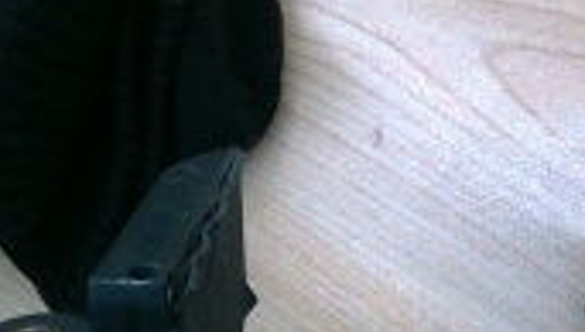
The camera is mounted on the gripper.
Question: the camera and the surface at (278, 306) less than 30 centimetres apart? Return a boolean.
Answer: True

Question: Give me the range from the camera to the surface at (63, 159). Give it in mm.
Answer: Approx. 111 millimetres

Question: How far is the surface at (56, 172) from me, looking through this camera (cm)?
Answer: Approx. 11.2 centimetres

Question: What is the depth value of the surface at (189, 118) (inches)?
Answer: Approx. 4.9 inches

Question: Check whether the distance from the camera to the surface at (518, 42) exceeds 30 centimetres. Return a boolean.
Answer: False

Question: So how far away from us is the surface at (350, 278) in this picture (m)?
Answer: Approx. 0.136 metres

